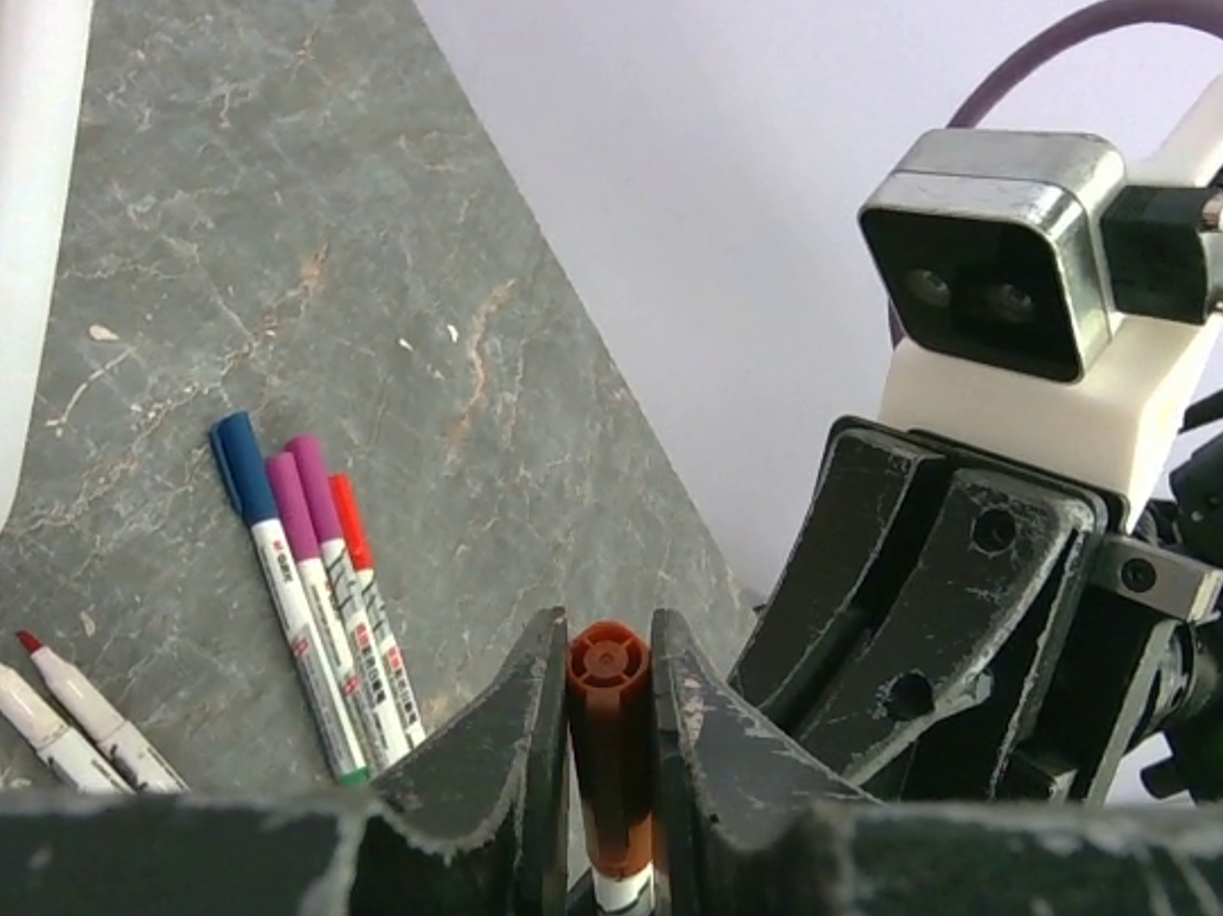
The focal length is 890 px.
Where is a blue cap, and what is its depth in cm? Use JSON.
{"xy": [231, 435], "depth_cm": 30.9}
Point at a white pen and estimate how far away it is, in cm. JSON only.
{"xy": [109, 729], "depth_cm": 23.6}
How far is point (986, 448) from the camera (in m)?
0.182
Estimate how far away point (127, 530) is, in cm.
27.1
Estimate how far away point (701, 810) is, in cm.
6.9
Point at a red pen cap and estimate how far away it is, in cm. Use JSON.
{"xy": [606, 670], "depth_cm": 11.9}
